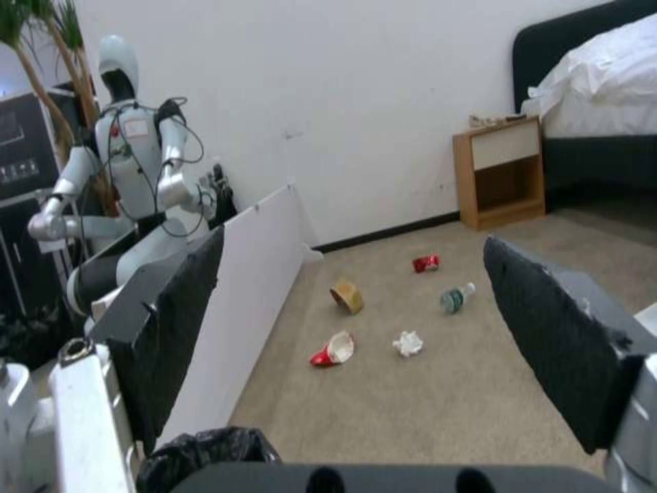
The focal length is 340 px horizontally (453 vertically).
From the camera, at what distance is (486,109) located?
7.028ft

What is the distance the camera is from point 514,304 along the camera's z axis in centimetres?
11.1

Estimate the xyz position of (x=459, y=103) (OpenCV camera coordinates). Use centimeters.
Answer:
(84.0, -68.6, 214.6)

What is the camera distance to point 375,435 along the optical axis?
82.3 centimetres

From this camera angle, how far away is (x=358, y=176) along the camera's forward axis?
7.396 feet

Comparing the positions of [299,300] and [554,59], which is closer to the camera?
[299,300]

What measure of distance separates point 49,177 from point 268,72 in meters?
1.922

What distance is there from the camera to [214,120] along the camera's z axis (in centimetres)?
225.7

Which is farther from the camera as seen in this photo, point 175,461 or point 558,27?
point 558,27

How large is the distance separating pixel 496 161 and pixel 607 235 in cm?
60.6

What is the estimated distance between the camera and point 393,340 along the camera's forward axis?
117.5 cm

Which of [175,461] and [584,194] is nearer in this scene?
[175,461]

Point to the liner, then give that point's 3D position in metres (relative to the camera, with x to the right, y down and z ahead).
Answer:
[206, 448], at (-0.177, 0.219, 0.473)

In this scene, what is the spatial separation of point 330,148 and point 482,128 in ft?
3.072

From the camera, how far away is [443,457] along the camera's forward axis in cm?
71.8

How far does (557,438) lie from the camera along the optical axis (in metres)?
0.694

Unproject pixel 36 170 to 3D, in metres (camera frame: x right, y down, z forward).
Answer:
(-2.335, -0.445, 2.605)

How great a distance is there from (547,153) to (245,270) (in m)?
1.733
